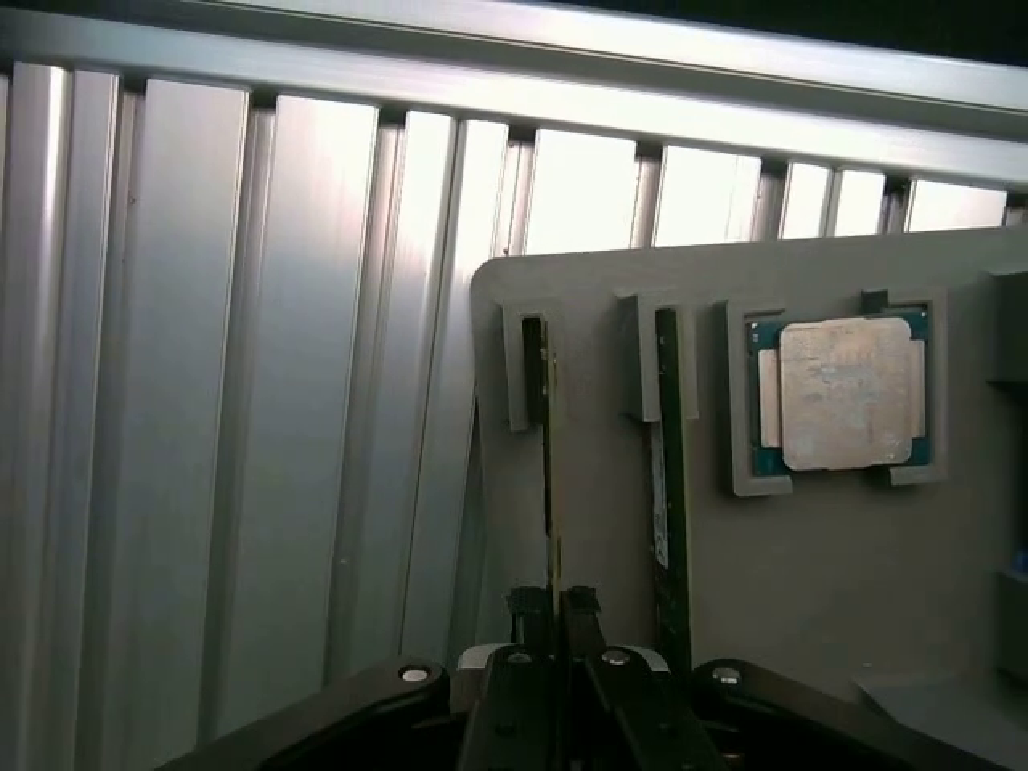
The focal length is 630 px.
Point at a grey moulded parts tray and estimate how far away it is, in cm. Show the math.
Pixel: (823, 577)
Opposite edges: (484, 471), (1014, 460)
Size in the image = √((1014 - 484)² + (471 - 460)²) = 530 px
Real size ≈ 16.7 cm
Depth = focal length × real size / size in the image = 630 × 16.7 / 530 = 19.9 cm
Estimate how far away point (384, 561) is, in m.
0.204
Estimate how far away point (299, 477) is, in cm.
20.1
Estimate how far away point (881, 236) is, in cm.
19.3
